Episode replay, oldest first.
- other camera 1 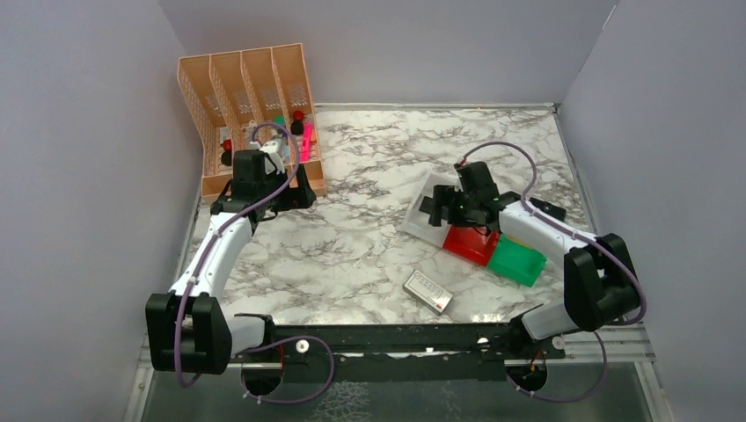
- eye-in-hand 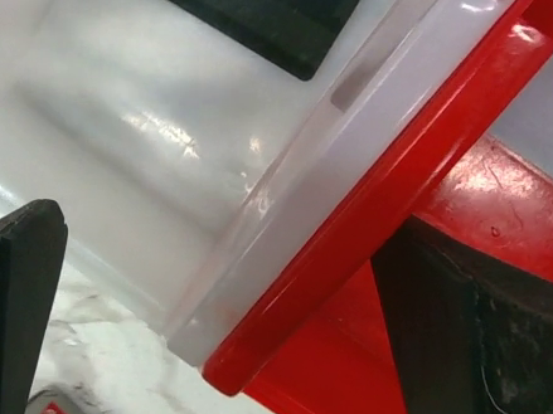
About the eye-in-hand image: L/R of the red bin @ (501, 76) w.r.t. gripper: right
